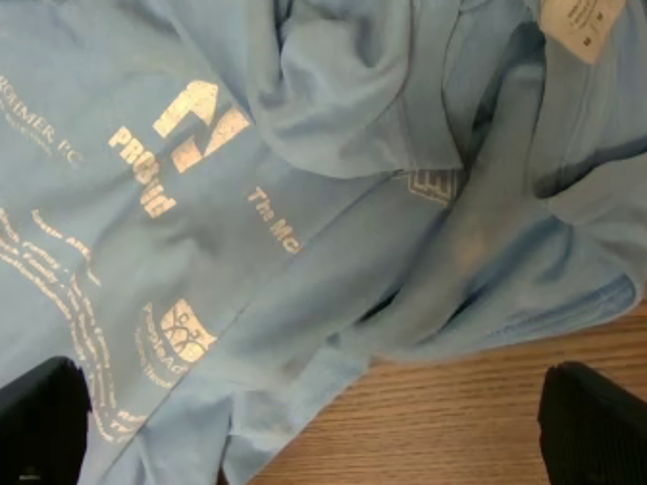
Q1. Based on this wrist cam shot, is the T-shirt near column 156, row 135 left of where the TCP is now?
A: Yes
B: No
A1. A: Yes

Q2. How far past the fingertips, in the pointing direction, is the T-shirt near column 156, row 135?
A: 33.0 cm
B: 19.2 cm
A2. B: 19.2 cm

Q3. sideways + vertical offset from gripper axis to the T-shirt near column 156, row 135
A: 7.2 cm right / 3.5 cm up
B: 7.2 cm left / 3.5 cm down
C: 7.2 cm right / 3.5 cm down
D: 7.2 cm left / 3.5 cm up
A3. B: 7.2 cm left / 3.5 cm down

